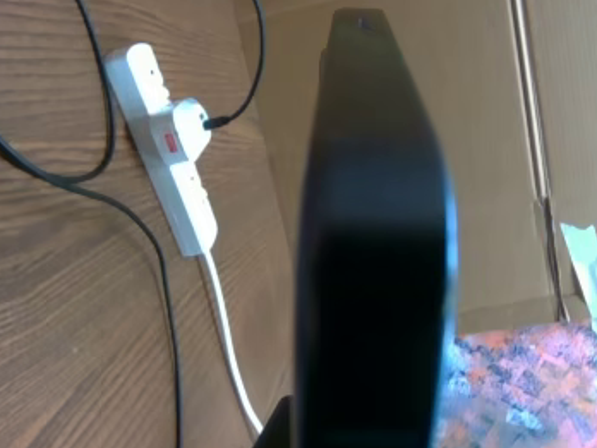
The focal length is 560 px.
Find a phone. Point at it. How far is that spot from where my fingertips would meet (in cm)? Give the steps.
Where the fingertips would meet: at (316, 424), depth ~ 9.5 cm
Phone: at (362, 227), depth ~ 4.6 cm
Forward = object depth - fingertip depth = 4.6 - 9.5 = -4.9 cm
Right of the fingertips ~ 0.4 cm
Down from the fingertips ~ -3.4 cm
Distance = sqrt(forward**2 + right**2 + down**2) = sqrt((-4.9)**2 + 0.4**2 + (-3.4)**2) = 6.0 cm
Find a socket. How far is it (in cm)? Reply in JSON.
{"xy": [165, 141], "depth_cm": 48.9}
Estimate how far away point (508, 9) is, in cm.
86.7
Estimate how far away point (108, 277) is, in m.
0.43
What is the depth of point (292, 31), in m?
0.92
